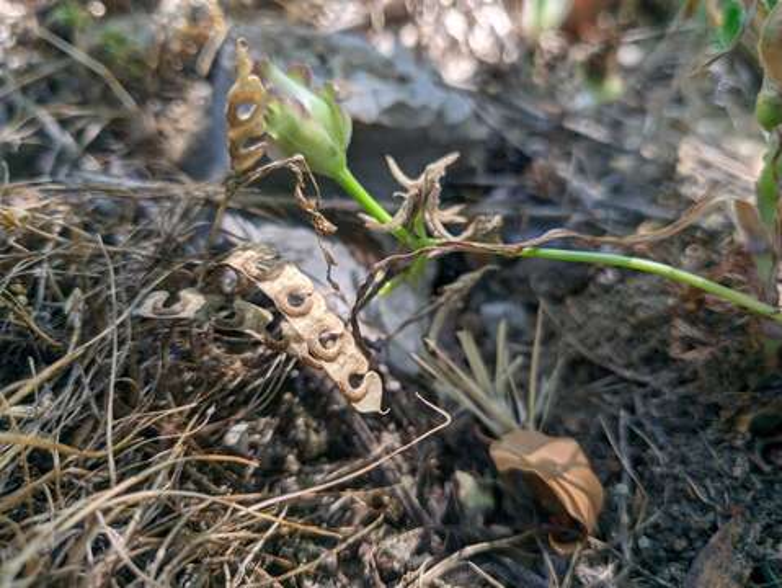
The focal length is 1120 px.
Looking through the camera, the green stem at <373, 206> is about seventeen centimetres away.
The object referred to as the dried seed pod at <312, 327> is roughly three centimetres long.
